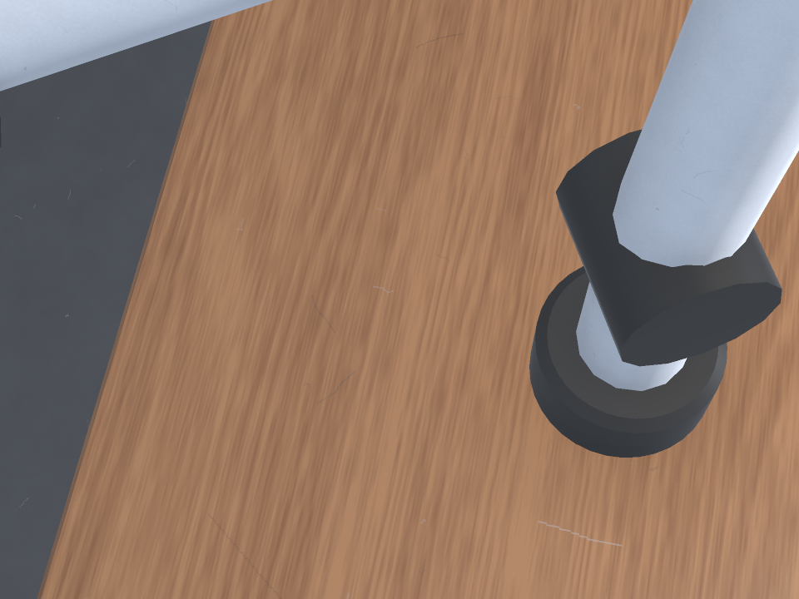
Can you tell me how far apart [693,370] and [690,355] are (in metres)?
0.052

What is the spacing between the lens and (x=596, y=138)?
23.68 inches

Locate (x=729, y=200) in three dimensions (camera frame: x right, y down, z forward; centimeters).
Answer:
(9.0, -2.7, 39.2)

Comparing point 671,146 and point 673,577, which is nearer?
point 671,146

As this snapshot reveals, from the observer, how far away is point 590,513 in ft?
1.750

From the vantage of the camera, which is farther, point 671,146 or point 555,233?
point 555,233

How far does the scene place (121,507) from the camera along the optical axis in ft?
1.755

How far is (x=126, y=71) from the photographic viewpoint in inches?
65.21

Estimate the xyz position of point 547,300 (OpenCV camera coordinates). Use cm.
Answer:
(5.5, 0.0, 53.5)

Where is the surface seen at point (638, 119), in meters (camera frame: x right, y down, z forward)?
(0.100, -0.076, 0.605)

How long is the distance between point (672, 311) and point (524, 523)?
0.135m

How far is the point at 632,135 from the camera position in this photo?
445 millimetres

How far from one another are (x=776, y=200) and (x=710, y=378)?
0.107m

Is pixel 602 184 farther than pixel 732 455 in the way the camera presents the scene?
No

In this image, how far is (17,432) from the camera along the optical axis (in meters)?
1.472

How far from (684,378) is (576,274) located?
0.056 m

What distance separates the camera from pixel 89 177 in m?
1.598

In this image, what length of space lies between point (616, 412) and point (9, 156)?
122.6 cm

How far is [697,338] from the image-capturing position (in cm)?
45.6

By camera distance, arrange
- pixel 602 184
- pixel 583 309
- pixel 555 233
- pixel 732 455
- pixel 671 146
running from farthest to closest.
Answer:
pixel 555 233 > pixel 732 455 > pixel 583 309 > pixel 602 184 > pixel 671 146

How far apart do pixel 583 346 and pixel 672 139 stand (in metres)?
0.144

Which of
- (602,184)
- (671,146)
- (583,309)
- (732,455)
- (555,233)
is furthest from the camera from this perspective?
(555,233)

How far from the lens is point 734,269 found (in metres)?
0.427
